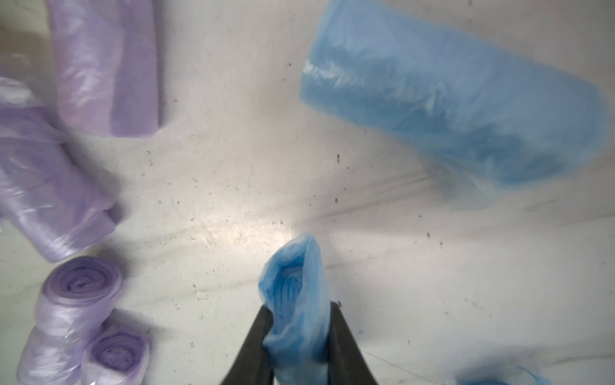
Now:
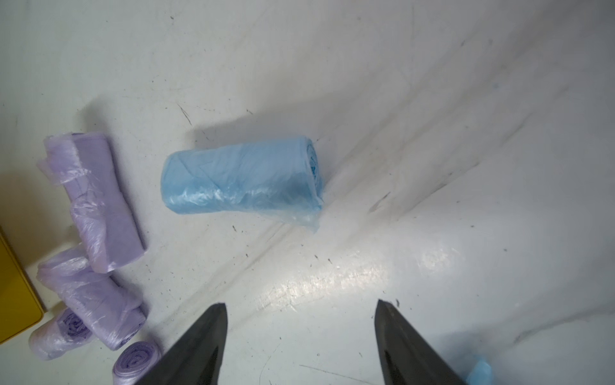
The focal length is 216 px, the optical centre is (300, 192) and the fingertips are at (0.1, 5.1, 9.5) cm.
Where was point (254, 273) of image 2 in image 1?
[333, 225]
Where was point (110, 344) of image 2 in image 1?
[53, 253]
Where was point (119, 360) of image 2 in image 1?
[56, 276]
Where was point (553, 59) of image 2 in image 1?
out of view
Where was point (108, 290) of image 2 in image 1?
[60, 164]
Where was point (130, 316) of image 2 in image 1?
[98, 220]
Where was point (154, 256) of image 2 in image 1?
[170, 144]
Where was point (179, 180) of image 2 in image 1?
[360, 43]
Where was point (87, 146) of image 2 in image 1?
out of view
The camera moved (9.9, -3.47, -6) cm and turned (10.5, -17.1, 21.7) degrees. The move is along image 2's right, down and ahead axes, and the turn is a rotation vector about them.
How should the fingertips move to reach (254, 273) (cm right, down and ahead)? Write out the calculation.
Same point in image 1: (333, 225)
Lens distortion: small
Corrected for the turn = (333, 225) rotated by (-10.5, 17.1, -21.7) degrees = (426, 242)
Parallax in x = 426 - 254 = 172 px
Pixels from centre = 426 - 300 = 126 px
Depth = (focal length * move right - pixels from centre * move ahead) / parallax = (216 * 9.9 - 126 * (-6)) / 172 = (2138.4 - (-756)) / 172 = 2894.4 / 172 = 16.8 cm
Right of the camera ~ -3.6 cm
Down from the camera ~ 5.9 cm
From the fingertips = (right, down, depth) - fingertips = (-3.6, 5.9, 16.8) - (0.1, 5.1, 9.5) = (-3.7, 0.8, 7.3) cm
Between the fingers? no
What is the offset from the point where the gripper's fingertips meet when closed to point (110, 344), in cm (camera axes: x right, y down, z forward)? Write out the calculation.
Same point in image 1: (53, 253)
Lens distortion: small
Corrected for the turn = (53, 253) rotated by (-10.5, 17.1, -21.7) degrees = (189, 345)
Parallax in x = 189 - 110 = 79 px
Pixels from centre = 189 - 300 = -111 px
Depth = (focal length * move right - pixels from centre * move ahead) / parallax = (216 * 9.9 - (-111) * (-6)) / 79 = (2138.4 - 666) / 79 = 1472.4 / 79 = 18.6 cm
Right of the camera ~ -16.5 cm
Down from the camera ~ 12.2 cm
From the fingertips = (right, down, depth) - fingertips = (-16.5, 12.2, 18.6) - (0.1, 5.1, 9.5) = (-16.6, 7.1, 9.1) cm
Between the fingers? no
